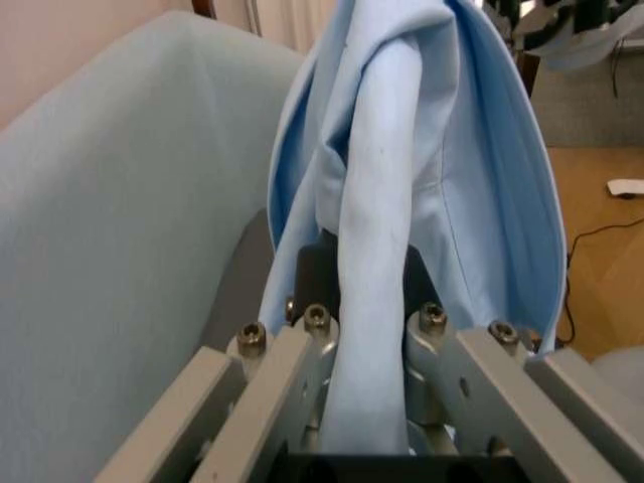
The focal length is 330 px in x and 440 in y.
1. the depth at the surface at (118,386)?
approximately 47 cm
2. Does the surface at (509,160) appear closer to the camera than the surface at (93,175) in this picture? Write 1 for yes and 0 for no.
1
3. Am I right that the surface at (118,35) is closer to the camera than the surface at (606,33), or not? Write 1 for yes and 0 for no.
0
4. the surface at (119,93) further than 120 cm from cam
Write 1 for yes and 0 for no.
0
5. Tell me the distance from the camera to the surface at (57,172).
approximately 41 cm
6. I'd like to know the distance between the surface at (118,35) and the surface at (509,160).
approximately 73 cm
